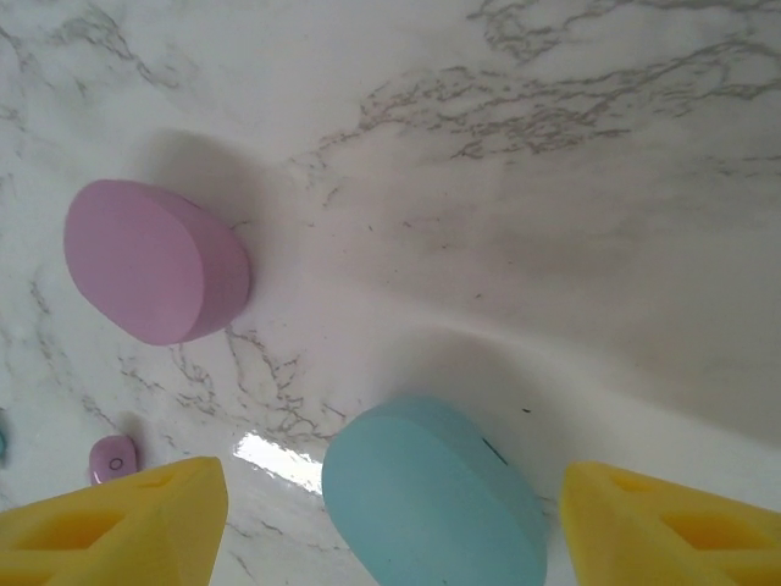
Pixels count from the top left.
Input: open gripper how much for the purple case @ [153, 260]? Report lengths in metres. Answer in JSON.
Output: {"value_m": 0.043}
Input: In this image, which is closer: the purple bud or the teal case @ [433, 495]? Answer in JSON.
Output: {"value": "teal case"}
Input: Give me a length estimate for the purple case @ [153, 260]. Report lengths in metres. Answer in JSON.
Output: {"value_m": 0.061}
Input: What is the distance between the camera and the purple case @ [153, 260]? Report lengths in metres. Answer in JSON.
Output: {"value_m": 0.134}
